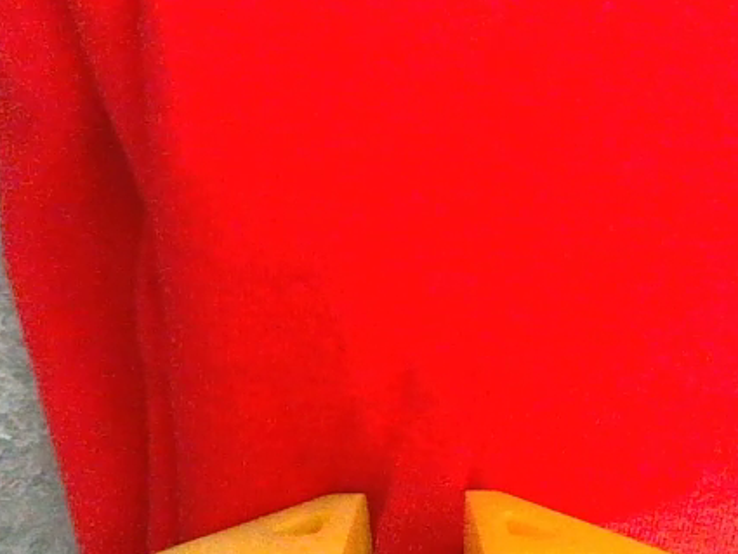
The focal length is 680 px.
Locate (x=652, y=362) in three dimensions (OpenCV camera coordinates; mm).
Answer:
(41, 12, 97)

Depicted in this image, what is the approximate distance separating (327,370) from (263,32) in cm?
4.4

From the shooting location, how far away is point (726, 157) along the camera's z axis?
4.00 inches

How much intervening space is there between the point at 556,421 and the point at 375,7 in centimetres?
6.3

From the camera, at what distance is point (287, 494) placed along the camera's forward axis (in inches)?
3.44

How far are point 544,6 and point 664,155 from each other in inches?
1.13

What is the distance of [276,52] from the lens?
0.292ft

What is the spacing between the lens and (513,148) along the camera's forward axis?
0.318 ft

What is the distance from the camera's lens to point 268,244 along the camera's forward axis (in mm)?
87

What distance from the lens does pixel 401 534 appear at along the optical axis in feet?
0.293

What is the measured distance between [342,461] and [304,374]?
0.041ft

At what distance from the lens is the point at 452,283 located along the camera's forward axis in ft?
0.309

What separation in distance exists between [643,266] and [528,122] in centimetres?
2.7

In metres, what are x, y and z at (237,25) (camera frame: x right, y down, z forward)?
(-0.017, -0.032, 0.087)

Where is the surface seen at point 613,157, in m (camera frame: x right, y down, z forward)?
(0.036, -0.018, 0.099)

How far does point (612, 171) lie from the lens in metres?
0.099

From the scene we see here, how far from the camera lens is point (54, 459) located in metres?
0.085

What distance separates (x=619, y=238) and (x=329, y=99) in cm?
4.6
